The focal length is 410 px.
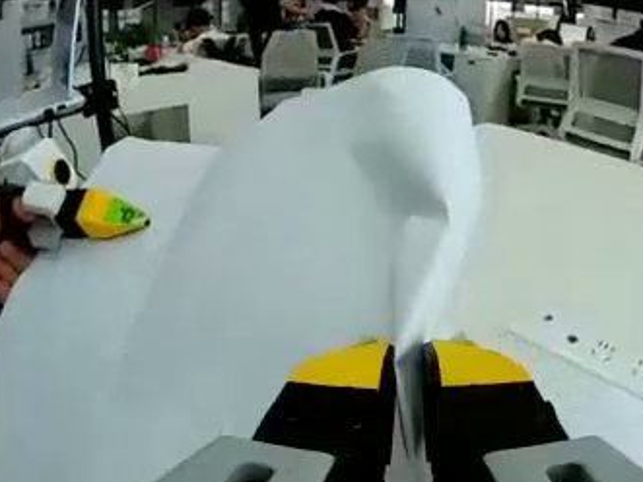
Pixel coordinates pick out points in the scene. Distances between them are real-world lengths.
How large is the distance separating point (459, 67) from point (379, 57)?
4.439ft

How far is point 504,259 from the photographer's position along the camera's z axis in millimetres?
420

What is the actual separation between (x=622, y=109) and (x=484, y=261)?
6.003 feet

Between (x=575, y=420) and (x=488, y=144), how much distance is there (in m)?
0.671

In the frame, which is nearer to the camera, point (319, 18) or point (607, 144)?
point (607, 144)

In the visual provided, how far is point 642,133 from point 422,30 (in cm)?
450.3

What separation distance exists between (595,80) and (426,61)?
1739 mm

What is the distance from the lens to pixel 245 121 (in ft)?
6.885

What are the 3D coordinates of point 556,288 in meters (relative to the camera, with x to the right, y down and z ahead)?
(0.231, 0.057, 0.363)

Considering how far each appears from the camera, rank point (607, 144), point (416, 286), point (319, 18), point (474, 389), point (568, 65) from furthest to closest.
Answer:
point (319, 18), point (568, 65), point (607, 144), point (416, 286), point (474, 389)

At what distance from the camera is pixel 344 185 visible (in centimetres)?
16.4

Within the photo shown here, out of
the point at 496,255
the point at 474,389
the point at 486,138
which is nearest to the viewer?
the point at 474,389

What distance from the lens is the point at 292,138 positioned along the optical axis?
0.191 meters

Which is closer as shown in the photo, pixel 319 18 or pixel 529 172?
pixel 529 172

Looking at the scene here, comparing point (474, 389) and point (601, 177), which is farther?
point (601, 177)

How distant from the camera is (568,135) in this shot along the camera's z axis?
1.903 meters

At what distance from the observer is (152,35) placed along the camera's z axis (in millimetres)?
2600

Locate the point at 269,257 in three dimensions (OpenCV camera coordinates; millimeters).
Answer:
(-22, 7, 173)

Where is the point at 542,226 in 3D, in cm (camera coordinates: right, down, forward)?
(28.3, -1.1, 47.3)

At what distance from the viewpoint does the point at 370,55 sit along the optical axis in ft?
7.305

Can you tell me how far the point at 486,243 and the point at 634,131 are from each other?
1.756 m

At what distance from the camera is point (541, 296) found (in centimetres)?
35.5

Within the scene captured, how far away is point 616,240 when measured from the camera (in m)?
0.423
